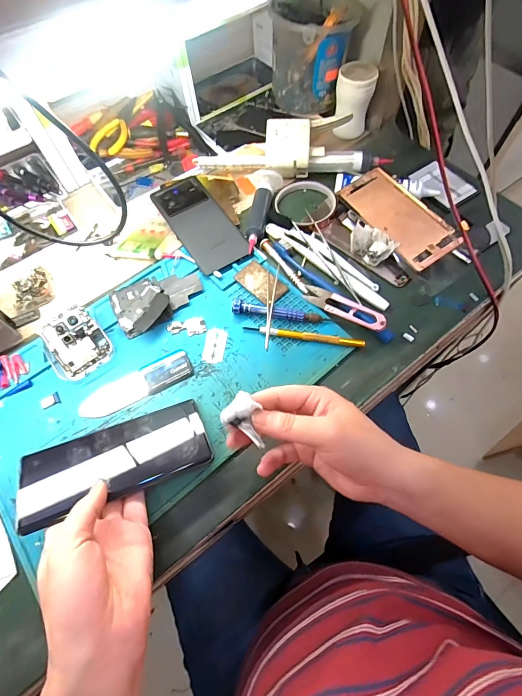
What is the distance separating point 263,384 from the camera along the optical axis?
0.377 metres

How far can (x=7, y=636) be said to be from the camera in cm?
29.2

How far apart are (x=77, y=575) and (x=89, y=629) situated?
0.032 m

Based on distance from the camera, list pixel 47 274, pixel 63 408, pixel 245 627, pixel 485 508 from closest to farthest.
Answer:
pixel 485 508 < pixel 63 408 < pixel 47 274 < pixel 245 627

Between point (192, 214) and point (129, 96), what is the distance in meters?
0.258

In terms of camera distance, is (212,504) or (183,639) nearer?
(212,504)

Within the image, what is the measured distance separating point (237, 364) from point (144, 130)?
0.398 metres

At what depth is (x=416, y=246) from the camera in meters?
0.433

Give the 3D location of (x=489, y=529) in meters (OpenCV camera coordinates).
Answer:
(0.190, 0.151, 0.292)

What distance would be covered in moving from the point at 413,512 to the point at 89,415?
1.048 feet

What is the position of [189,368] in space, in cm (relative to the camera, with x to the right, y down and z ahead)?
(-7.9, 2.3, 38.8)

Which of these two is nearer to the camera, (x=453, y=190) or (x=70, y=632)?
(x=70, y=632)

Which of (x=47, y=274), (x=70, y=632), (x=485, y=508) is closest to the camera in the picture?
(x=70, y=632)

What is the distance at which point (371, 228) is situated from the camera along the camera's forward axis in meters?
0.441

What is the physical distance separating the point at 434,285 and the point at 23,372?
0.477 meters

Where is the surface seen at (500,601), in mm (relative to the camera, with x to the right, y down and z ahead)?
(384, 407, 563)

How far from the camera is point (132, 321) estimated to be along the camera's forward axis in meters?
0.404

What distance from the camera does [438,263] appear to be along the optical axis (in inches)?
16.30

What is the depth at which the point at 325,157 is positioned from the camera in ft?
1.572

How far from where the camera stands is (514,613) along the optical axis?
0.551 metres

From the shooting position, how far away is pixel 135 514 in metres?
0.299

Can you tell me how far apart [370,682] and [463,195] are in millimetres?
543

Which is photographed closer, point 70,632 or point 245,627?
point 70,632
